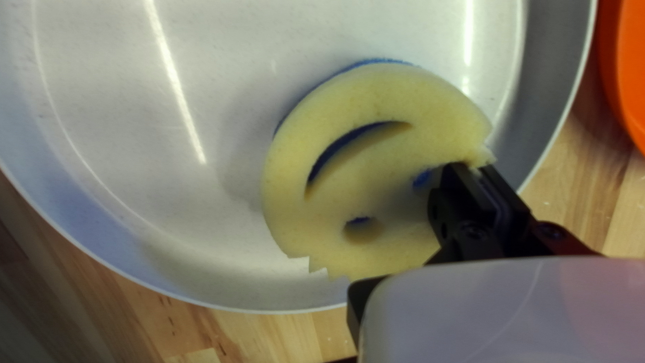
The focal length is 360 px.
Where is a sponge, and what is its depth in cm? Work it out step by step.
Pixel: (363, 192)
Edges: (309, 266), (430, 72)
Span in pixels = √((430 − 309)² + (266 − 72)²) = 229 px
Actual span ≈ 10.1 cm
Depth = focal length × actual span / span in pixels = 360 × 10.1 / 229 = 15.9 cm
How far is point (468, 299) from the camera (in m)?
0.070
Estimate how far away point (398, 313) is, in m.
0.069
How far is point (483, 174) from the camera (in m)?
0.137
